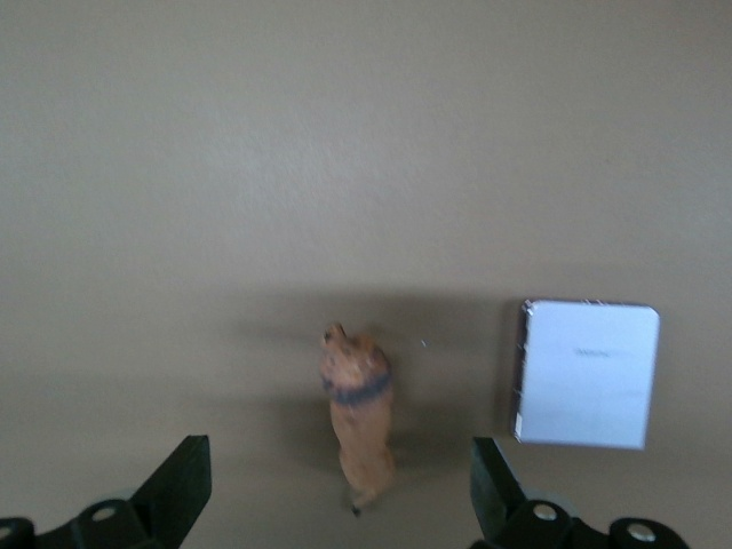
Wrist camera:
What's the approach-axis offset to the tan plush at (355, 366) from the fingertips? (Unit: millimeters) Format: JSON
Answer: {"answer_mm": 44}
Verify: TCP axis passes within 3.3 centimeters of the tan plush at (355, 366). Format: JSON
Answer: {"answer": true}
